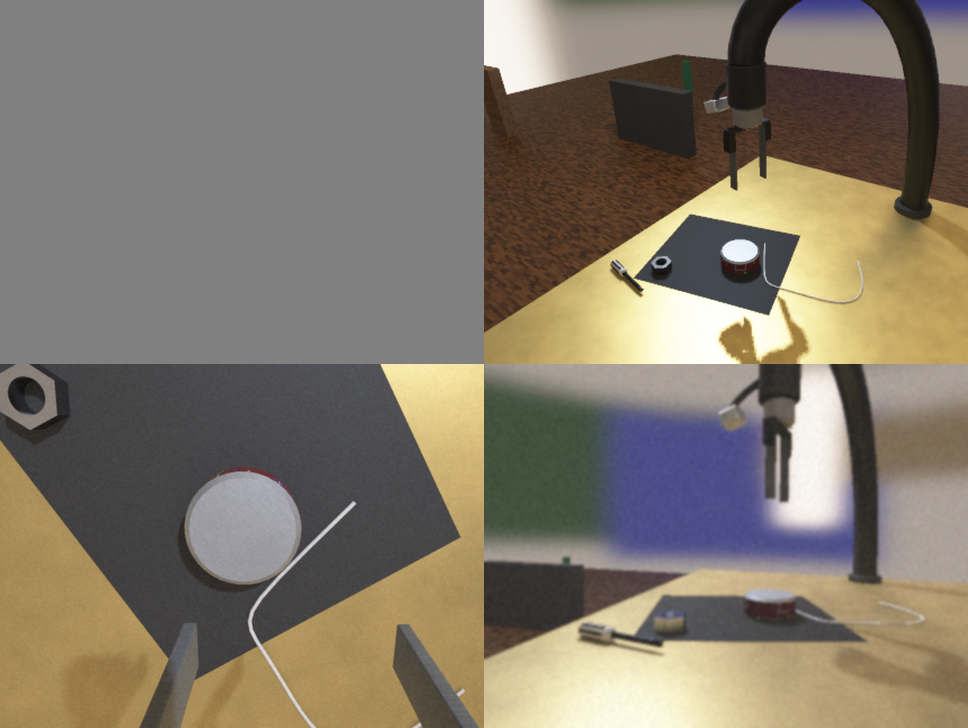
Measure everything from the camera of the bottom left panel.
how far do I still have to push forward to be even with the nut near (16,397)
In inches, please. Roughly 7 in.
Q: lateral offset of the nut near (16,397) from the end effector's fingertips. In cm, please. 19 cm left.
